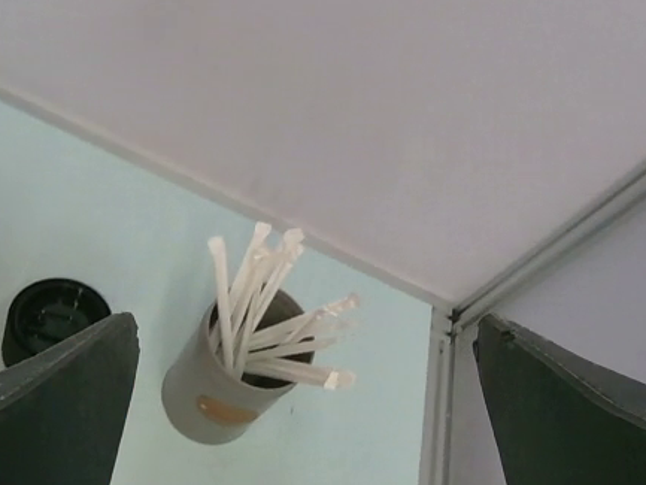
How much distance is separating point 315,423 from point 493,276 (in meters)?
0.333

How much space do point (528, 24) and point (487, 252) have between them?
319 millimetres

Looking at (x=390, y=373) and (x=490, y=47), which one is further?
(x=390, y=373)

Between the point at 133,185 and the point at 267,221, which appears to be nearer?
the point at 133,185

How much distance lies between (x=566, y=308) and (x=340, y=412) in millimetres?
291

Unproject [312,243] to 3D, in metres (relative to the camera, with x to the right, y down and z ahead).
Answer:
(-0.015, 0.003, 0.817)

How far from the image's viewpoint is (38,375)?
0.100 m

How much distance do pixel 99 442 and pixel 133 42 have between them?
24.47 inches

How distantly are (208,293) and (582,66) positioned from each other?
47.1cm

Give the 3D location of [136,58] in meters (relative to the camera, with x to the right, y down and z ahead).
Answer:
(-0.216, -0.212, 0.672)

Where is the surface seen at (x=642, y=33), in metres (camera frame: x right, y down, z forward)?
(0.296, -0.194, 0.549)

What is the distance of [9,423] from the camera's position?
0.085 meters

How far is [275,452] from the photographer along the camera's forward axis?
2.025 feet

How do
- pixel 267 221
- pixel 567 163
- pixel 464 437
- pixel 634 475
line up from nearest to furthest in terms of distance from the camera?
pixel 634 475, pixel 567 163, pixel 464 437, pixel 267 221

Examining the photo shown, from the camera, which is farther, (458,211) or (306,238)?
(306,238)

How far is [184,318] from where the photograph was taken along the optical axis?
65.9 centimetres

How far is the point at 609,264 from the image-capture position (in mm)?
652

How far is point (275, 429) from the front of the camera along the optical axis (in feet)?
2.076

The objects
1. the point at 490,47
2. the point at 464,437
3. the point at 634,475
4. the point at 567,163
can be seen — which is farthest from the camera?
the point at 464,437

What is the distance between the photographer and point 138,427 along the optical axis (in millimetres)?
568

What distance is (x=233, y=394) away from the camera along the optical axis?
0.495 metres

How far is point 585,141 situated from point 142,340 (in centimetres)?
52.7

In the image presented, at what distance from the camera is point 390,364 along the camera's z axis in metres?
0.758
